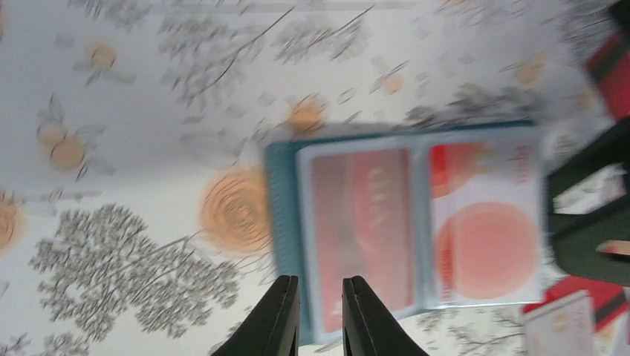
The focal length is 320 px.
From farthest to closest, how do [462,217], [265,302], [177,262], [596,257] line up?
[462,217] > [177,262] > [596,257] > [265,302]

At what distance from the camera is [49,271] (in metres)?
0.14

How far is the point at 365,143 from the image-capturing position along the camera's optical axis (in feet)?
0.50

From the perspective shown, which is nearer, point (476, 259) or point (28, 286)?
point (28, 286)

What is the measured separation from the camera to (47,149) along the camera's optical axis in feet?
0.43

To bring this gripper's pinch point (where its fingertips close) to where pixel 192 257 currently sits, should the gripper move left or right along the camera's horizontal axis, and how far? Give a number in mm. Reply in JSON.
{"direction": "left", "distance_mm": 60}

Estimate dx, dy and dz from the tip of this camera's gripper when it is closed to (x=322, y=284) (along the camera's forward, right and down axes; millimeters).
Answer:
(56, 1, 16)

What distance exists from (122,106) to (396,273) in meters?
0.15

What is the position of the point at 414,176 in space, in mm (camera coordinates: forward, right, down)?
(161, 49, 0)

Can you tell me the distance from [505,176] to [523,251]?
4.5 cm

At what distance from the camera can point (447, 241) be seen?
16.9 centimetres

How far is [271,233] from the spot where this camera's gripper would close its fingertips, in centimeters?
6.7

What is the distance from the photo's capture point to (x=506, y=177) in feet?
0.55

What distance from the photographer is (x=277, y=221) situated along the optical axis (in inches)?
6.03

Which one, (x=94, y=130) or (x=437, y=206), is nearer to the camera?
(x=94, y=130)

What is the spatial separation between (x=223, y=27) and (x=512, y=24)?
0.16 meters

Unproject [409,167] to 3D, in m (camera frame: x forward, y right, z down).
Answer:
(0.160, 0.047, -0.005)

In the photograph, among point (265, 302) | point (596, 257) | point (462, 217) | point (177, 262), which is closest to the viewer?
point (265, 302)

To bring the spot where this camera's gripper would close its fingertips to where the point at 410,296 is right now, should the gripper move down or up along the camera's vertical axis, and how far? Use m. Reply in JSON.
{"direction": "down", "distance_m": 0.028}

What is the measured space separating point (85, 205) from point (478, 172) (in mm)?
185

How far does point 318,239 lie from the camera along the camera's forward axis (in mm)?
149

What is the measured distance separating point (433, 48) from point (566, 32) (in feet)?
0.30

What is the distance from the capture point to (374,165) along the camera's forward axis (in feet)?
0.51

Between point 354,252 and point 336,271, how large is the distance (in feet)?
0.04

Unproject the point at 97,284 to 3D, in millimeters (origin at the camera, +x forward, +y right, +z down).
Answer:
(140, -96, 47)

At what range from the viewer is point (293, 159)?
0.14 meters

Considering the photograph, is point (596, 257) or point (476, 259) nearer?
point (596, 257)
